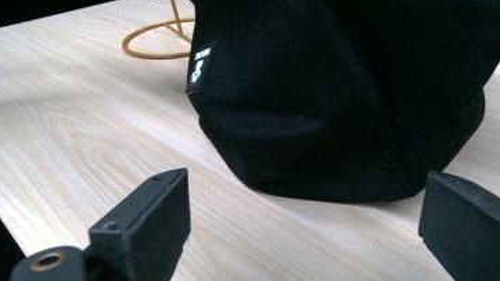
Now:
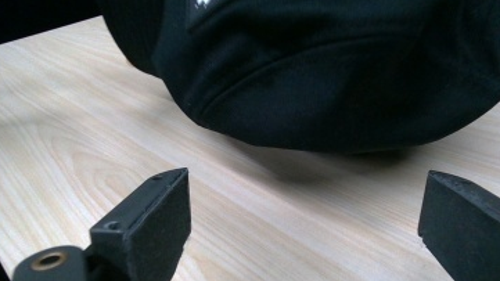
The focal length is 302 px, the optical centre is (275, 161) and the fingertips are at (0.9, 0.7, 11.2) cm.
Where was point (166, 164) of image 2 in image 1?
[162, 144]
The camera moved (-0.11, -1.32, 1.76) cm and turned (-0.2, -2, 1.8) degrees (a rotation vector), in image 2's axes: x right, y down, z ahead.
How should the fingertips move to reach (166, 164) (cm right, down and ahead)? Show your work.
Same point in image 1: (162, 144)
Lens distortion: small
With the camera's turn undone = (162, 144) rotated by (0.2, 2, -1.8) degrees = (173, 147)
Shift in y = 147 - 164 = -17 px
Pixels from centre = 147 - 161 = -14 px
Depth = (focal length * move down - pixels from centre * move ahead) / shift = (302 * (-1.32) - (-14) * 1.76) / (-17) = (-398.64 - (-24.64)) / (-17) = -374 / (-17) = 22.0 cm
Right of the camera = (x - centre x) * depth / focal length = (166 - 275) * 22.0 / 302 = -7.9 cm
Down from the camera = (y - centre y) * depth / focal length = (164 - 161) * 22.0 / 302 = 0.2 cm
Offset = (right, down, depth) - fingertips = (-7.9, 0.2, 22.0) - (0.9, 0.7, 11.2) = (-8.8, -0.5, 10.8) cm
Is that point where the fingertips would close? no
